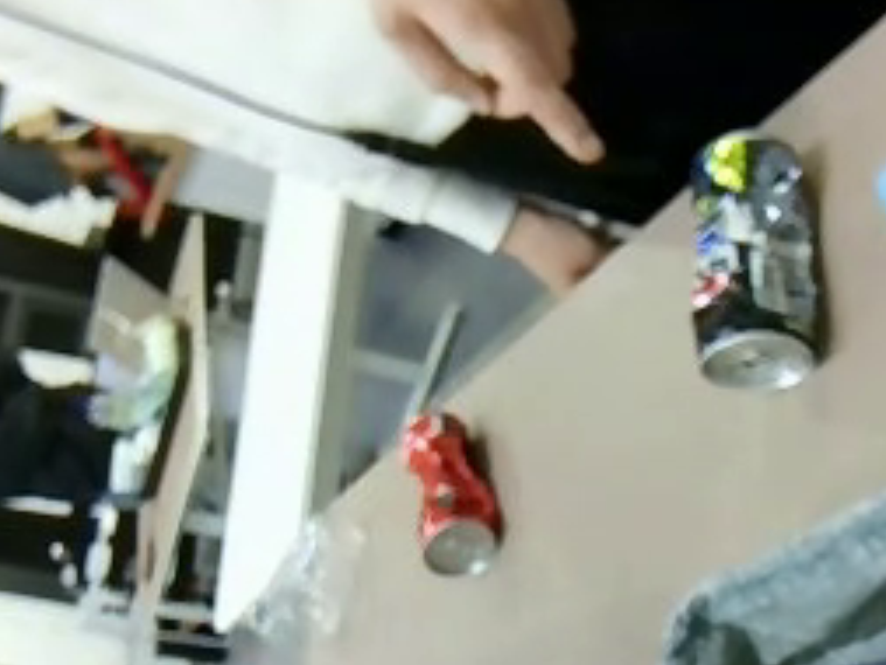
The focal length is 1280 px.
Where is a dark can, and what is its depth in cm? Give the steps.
Pixel: (754, 208)
Endpoints: (751, 134), (758, 386)
Span in the image = sqrt((758 - 751)**2 + (386 - 134)**2) = 252 px
True span ~ 11.7 cm
Distance from the camera = focal length * true span / span in the image = 1280 * 11.7 / 252 = 59.4 cm
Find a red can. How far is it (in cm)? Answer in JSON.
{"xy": [457, 530], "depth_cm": 84.8}
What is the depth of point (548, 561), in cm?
78.8
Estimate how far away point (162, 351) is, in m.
2.621
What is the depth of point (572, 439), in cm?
78.1
